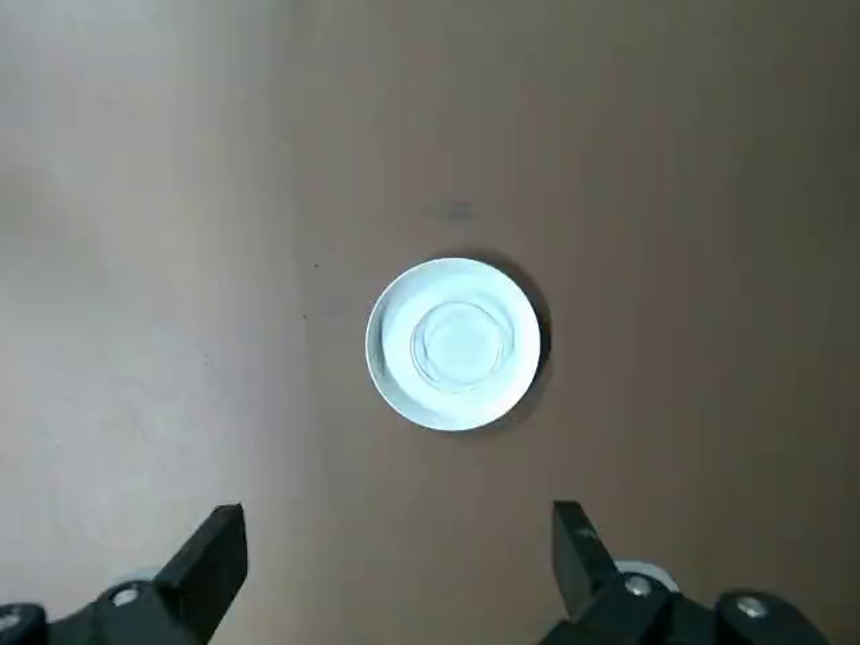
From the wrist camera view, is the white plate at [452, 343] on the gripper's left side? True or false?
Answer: False.
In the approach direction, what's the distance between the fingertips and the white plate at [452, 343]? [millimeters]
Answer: To be level with the white plate at [452, 343], the gripper must still advance 411mm.
